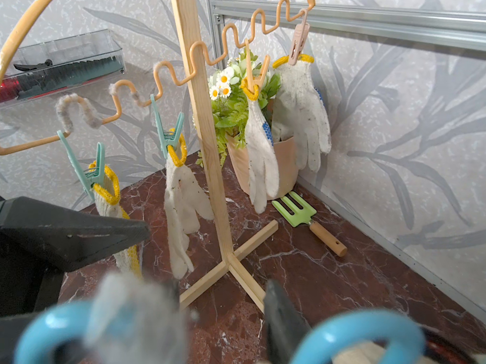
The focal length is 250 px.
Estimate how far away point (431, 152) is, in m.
0.39
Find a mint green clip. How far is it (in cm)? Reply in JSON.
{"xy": [93, 177], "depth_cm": 24.9}
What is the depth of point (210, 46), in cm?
76.9
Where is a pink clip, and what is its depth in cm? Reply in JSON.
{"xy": [301, 32], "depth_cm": 37.2}
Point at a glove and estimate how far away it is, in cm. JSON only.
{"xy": [301, 120], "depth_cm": 45.5}
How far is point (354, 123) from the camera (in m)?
0.49
